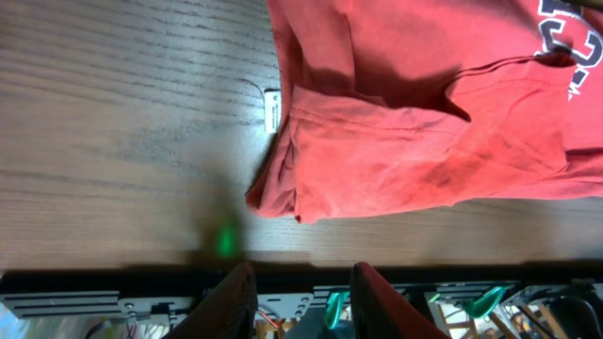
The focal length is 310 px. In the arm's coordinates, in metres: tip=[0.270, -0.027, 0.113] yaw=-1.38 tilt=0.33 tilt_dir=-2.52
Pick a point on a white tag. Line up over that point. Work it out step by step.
White tag: pixel (273, 93)
Spot straight below the gripper: (274, 84)
Error right in the picture ≈ 0.000 m
Error up in the picture ≈ -0.007 m
Picture right, in the arm's axes = (cos(yaw), sin(yaw)) = (cos(-1.38), sin(-1.38)) = (0.190, -0.982)
Picture up, in the arm's axes = (-sin(yaw), cos(yaw)) = (0.982, 0.190)
Move = error right × picture right + error up × picture up = 0.000 × (0.190, -0.982) + (-0.007) × (0.982, 0.190) = (-0.007, -0.001) m
New position = tip + move = (0.270, -0.027) + (-0.007, -0.001) = (0.263, -0.028) m
Length of the move = √((-0.007)² + (-0.001)²) = 0.007 m
Lined up before moving (within 0.02 m)? 0.007 < 0.02, so yes
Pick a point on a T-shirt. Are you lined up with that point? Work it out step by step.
T-shirt: pixel (443, 99)
Spot straight below the gripper: (274, 84)
Error right in the picture ≈ 0.104 m
Error up in the picture ≈ -0.008 m
Picture right, in the arm's axes = (cos(yaw), sin(yaw)) = (cos(-1.38), sin(-1.38)) = (0.190, -0.982)
Picture up, in the arm's axes = (-sin(yaw), cos(yaw)) = (0.982, 0.190)
Move = error right × picture right + error up × picture up = 0.104 × (0.190, -0.982) + (-0.008) × (0.982, 0.190) = (0.012, -0.104) m
New position = tip + move = (0.270, -0.027) + (0.012, -0.104) = (0.282, -0.131) m
Length of the move = √(0.012² + (-0.104)²) = 0.105 m
Lined up (within 0.02 m)? 0.105 ≥ 0.02, so no
